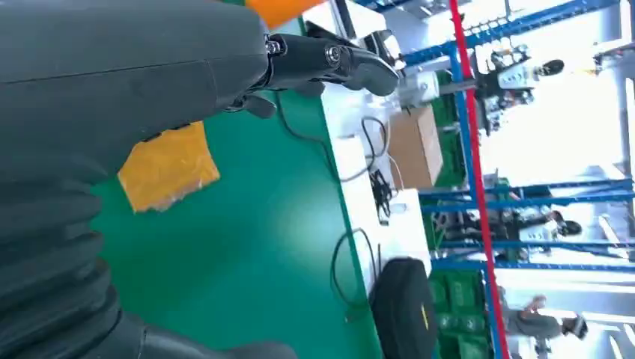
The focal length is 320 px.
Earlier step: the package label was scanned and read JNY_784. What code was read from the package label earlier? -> JNY_784
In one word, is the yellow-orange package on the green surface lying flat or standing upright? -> flat
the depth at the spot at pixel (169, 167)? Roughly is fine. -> 0.36 meters.
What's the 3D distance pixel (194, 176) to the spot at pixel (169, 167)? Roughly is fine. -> 0.03 meters.
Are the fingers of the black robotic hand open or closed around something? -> open, holding nothing
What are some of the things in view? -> robotic hand, yellow-orange package, cables, cardboard box, black case, people, blue shelving
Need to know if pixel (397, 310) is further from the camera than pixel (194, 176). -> Yes.
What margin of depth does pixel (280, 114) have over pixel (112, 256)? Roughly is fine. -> 0.26 meters.
